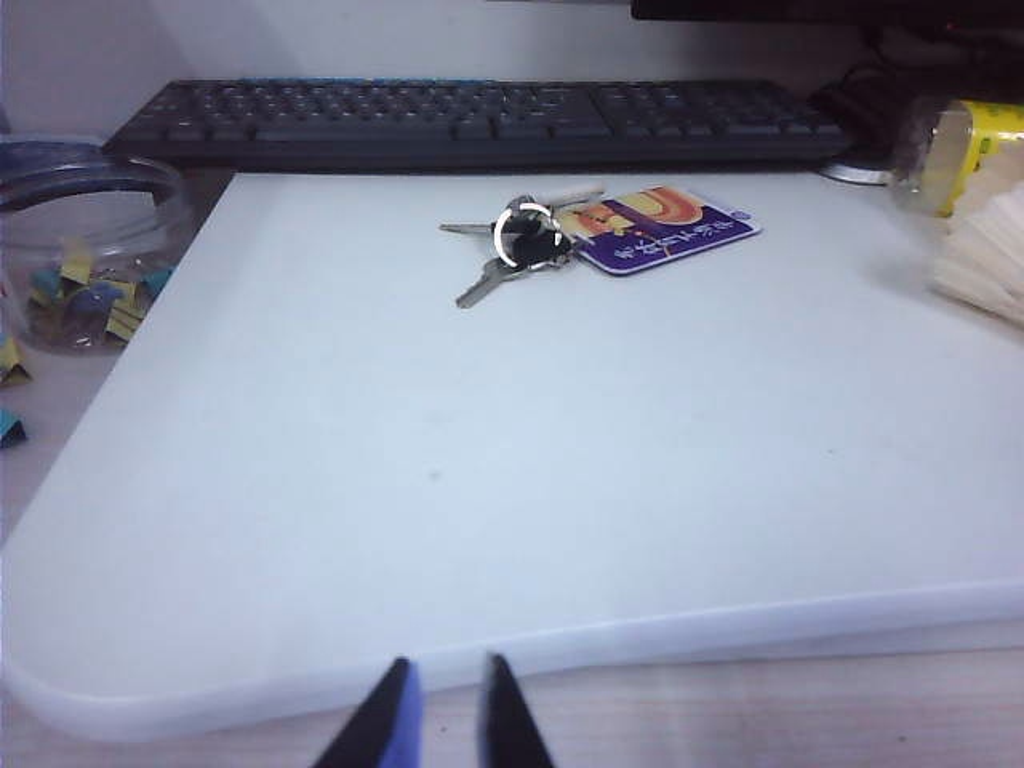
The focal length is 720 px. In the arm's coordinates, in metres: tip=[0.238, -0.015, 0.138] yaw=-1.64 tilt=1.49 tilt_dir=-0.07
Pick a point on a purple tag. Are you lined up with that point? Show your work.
Purple tag: pixel (656, 229)
Going straight down, the gripper lands: below the picture
Error right in the picture ≈ 0.078 m
Error up in the picture ≈ 0.306 m
Picture right, in the arm's axes = (cos(yaw), sin(yaw)) = (cos(-1.64), sin(-1.64)) = (-0.069, -0.998)
Picture up, in the arm's axes = (-sin(yaw), cos(yaw)) = (0.998, -0.069)
Move = error right * picture right + error up * picture up = 0.078 * (-0.069, -0.998) + 0.306 * (0.998, -0.069) = (0.300, -0.099) m
Goal = tip + move = (0.238, -0.015) + (0.300, -0.099) = (0.538, -0.114) m
Distance to move = sqrt(0.300^2 + (-0.099)^2) = 0.316 m
Lined up (within 0.02 m)? 0.316 >= 0.02, so no
